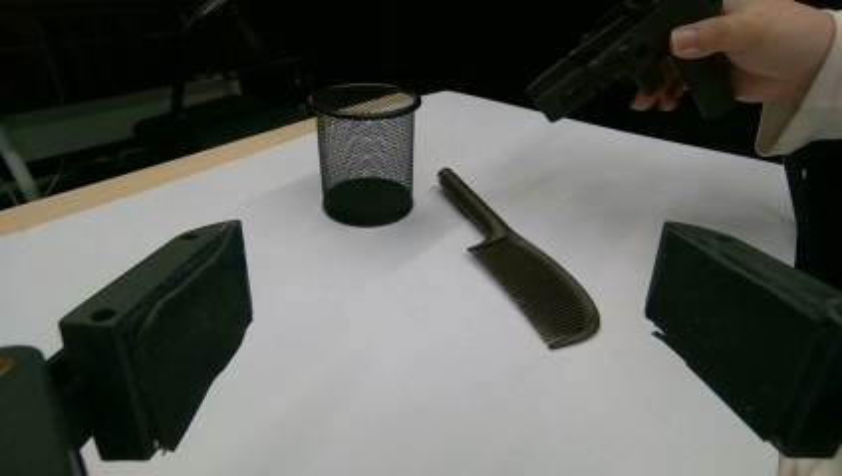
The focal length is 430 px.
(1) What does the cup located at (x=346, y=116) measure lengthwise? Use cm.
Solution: 12.5 cm
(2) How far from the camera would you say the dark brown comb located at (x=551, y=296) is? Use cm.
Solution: 29.5 cm
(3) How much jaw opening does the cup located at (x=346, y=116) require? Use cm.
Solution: 7.3 cm
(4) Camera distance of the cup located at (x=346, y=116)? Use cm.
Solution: 31.2 cm
